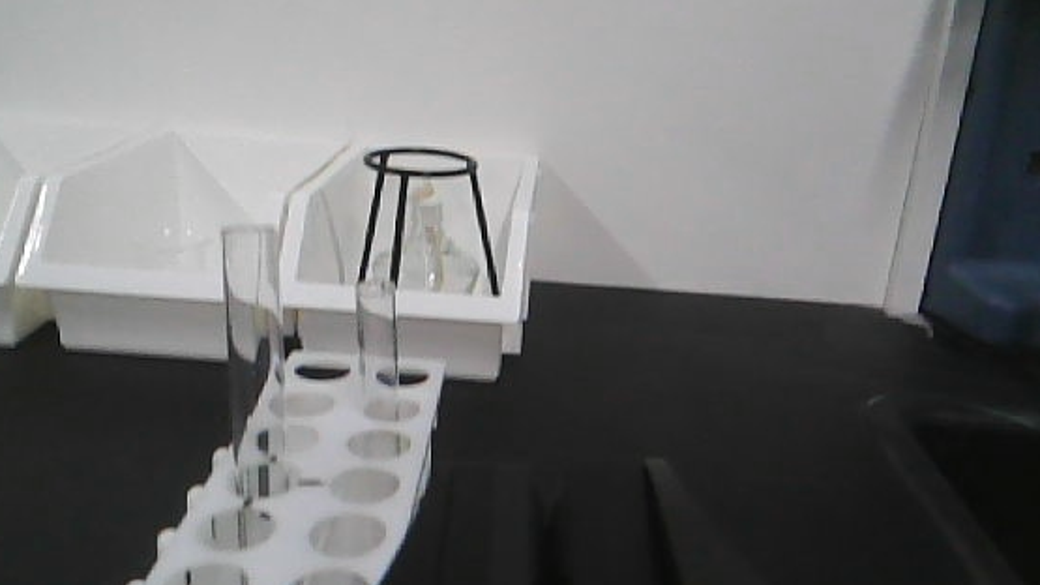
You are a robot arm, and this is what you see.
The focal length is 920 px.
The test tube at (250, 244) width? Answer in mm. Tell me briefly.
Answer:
Roughly 16 mm.
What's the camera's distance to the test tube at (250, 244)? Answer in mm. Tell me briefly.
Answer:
I'd estimate 270 mm.
